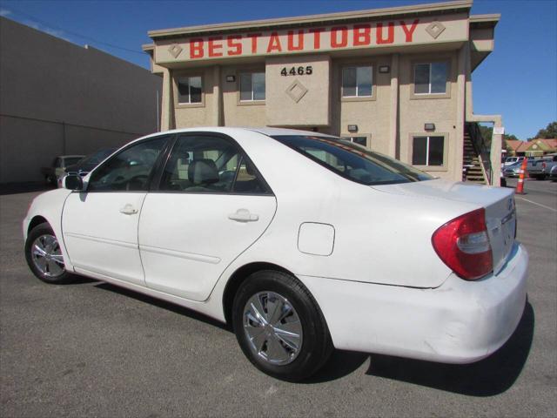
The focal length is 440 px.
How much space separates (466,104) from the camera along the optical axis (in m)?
18.1

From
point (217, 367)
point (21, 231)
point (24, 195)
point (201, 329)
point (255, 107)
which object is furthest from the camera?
point (255, 107)

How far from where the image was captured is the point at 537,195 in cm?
1766

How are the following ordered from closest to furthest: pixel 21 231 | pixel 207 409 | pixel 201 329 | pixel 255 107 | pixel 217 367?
pixel 207 409 < pixel 217 367 < pixel 201 329 < pixel 21 231 < pixel 255 107

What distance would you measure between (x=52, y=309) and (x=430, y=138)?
16858 millimetres

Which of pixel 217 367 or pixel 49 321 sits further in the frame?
pixel 49 321

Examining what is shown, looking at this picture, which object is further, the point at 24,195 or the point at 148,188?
the point at 24,195

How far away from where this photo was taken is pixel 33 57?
2350 cm

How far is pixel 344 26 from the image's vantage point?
17781mm

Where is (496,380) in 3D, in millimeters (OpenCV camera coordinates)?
(1446, 1134, 2934)

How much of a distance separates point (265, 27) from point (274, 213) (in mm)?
17532

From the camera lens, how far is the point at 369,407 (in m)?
2.62

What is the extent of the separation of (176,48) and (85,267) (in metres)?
18.0

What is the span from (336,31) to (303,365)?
17354 millimetres

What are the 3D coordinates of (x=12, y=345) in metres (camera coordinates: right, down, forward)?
(-2.03, 1.04, 3.38)

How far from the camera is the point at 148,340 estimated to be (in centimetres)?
349

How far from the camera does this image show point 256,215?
287 centimetres

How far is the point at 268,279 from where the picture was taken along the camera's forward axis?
9.12 ft

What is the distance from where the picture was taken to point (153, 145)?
378 cm

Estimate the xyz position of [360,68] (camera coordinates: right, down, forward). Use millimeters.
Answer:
(3518, -6012, 18922)

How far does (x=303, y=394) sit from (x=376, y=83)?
57.7 ft

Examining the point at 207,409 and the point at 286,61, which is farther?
the point at 286,61

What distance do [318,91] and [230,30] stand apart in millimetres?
4694
